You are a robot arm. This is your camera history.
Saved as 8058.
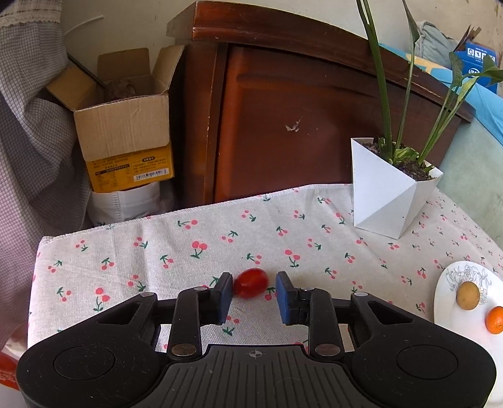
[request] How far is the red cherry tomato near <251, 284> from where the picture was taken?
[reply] 15.6 centimeters.
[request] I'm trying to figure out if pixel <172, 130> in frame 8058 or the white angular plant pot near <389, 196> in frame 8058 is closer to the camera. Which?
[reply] The white angular plant pot near <389, 196> in frame 8058.
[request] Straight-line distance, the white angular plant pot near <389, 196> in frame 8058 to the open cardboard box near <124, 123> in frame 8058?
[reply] 30.5 centimeters.
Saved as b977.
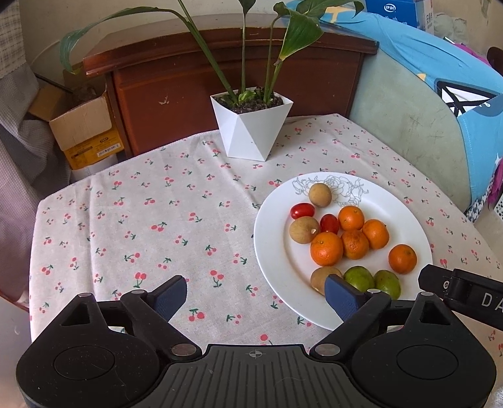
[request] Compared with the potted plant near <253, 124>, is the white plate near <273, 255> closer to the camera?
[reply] Yep.
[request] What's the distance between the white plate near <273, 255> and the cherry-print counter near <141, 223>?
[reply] 15.4 centimeters.
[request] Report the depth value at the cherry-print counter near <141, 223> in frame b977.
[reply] 26.3 centimeters.
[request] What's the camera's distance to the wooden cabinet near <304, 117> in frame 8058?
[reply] 21.1 centimeters.
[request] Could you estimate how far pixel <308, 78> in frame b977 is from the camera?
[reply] 38.6 centimeters.
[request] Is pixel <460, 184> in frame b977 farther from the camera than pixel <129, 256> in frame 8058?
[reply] Yep.
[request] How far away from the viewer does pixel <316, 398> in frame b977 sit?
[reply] 4.0 centimeters.
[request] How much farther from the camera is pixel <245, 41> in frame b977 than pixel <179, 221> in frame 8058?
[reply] 7.2 centimeters.
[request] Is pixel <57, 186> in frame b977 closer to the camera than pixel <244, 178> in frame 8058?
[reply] Nope.
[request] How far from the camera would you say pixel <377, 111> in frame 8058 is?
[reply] 23.2 centimeters.
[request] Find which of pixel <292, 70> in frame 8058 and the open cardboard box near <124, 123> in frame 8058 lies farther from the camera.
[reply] The open cardboard box near <124, 123> in frame 8058.
